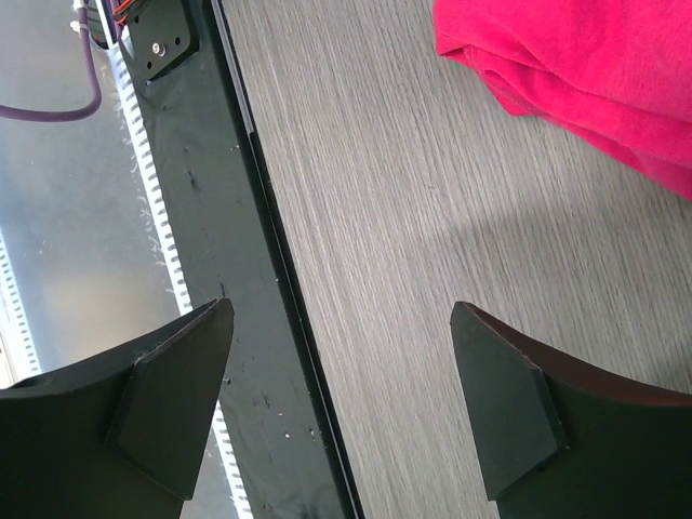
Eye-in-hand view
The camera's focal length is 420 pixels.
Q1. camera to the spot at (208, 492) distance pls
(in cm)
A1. 41.5 cm

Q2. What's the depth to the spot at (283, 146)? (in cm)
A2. 30.6 cm

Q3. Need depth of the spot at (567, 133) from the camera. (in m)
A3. 0.211 m

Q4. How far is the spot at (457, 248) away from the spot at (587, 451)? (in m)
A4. 0.190 m

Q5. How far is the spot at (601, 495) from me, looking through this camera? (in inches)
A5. 2.6 in

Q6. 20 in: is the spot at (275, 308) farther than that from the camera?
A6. no

